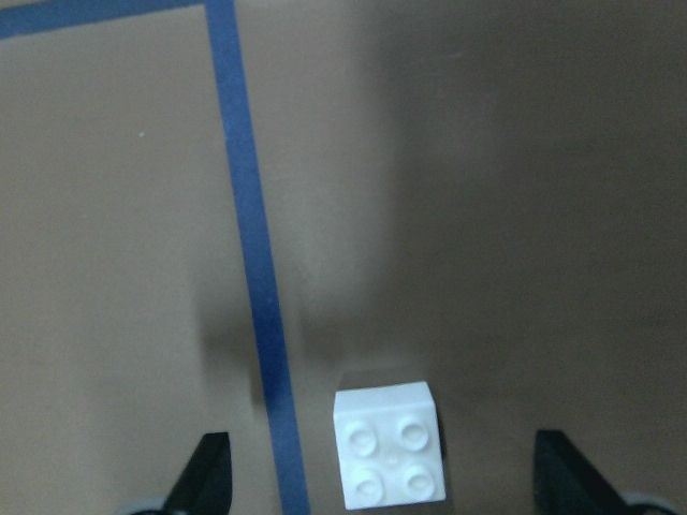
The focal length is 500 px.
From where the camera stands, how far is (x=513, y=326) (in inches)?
7.03

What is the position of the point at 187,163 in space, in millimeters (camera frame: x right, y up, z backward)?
(-57, 35, -179)

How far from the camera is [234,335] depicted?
18.4 cm

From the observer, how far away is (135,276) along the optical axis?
0.184m

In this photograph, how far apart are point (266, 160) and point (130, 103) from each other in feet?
0.174

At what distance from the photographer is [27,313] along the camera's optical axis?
18.7 cm

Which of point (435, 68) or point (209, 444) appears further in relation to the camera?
point (435, 68)

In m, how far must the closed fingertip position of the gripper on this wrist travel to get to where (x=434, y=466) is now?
0.019

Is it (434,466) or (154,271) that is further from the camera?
(154,271)

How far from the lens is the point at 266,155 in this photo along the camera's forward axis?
17.7cm

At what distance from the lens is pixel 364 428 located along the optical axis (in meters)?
0.164

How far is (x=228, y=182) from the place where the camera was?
17.9 centimetres

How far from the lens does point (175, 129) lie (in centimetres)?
17.8

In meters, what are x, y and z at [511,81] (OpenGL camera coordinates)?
(0.057, 0.061, -0.171)

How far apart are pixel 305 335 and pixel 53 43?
0.138 metres

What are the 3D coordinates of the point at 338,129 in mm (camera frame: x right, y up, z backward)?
(-3, 46, -175)

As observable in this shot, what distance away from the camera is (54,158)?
0.182 meters

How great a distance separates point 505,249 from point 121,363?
14.7cm

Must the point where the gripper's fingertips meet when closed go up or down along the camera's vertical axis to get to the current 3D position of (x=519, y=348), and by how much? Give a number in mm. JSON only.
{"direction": "up", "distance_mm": 26}

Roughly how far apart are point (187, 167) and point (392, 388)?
0.108 metres

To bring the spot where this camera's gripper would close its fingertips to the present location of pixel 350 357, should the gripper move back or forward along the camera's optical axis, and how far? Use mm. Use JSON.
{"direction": "forward", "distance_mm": 23}

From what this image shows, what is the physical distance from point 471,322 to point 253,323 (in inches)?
3.12

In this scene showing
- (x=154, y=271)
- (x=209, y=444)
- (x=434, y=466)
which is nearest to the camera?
(x=209, y=444)

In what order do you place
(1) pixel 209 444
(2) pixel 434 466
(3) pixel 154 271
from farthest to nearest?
(3) pixel 154 271 → (2) pixel 434 466 → (1) pixel 209 444

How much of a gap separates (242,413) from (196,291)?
0.049 m

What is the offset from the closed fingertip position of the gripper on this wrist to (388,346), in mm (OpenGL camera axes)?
(3, 26, -22)
